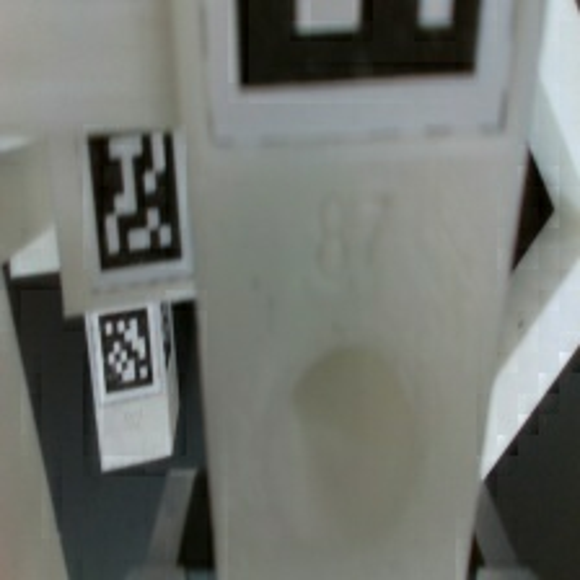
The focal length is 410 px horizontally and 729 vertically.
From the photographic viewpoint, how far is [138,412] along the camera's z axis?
0.179 metres

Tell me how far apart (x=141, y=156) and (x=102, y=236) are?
0.049ft

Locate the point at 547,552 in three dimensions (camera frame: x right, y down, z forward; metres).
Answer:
(0.148, 0.088, 0.239)

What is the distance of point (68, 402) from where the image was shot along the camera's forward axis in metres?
0.208

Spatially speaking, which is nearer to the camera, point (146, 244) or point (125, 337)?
point (146, 244)

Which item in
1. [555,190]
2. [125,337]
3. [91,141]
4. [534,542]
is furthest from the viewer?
[534,542]

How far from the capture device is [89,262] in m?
0.098

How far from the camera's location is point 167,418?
0.591ft

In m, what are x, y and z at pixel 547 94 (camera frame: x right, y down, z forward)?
(0.107, -0.045, 0.173)

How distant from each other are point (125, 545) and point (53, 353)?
6.9cm

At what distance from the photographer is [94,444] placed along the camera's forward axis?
21.2 cm

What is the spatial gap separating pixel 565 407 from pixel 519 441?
27mm

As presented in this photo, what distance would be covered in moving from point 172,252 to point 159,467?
140 mm

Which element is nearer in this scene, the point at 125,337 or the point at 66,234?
the point at 66,234

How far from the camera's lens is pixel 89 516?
21.8 centimetres

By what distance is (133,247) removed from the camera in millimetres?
97

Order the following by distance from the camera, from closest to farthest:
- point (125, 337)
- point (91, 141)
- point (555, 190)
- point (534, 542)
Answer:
1. point (91, 141)
2. point (125, 337)
3. point (555, 190)
4. point (534, 542)

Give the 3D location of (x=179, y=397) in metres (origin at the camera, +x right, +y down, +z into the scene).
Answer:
(-0.059, 0.033, 0.211)

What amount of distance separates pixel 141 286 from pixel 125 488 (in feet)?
0.471

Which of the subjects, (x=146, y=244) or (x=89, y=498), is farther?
(x=89, y=498)

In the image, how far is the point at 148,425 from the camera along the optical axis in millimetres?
180

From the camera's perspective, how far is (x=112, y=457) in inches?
7.11
